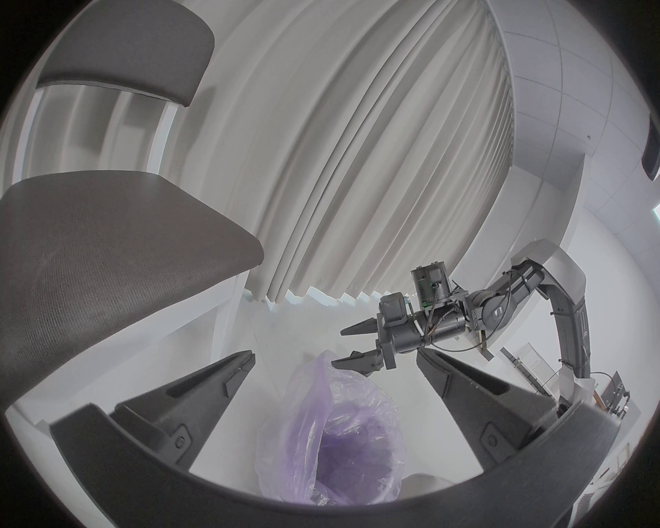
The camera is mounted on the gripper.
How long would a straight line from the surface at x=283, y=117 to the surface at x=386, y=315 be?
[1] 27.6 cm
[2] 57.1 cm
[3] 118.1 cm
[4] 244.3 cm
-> 2
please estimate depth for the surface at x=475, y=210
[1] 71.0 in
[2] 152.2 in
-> 1
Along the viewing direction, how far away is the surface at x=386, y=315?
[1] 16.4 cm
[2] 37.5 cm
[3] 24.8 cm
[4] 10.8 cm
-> 3
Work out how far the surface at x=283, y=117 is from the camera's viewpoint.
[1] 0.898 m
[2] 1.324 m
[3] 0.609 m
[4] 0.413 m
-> 4
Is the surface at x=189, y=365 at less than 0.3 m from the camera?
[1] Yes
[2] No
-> 2
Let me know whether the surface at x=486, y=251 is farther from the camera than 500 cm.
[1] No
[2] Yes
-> 1
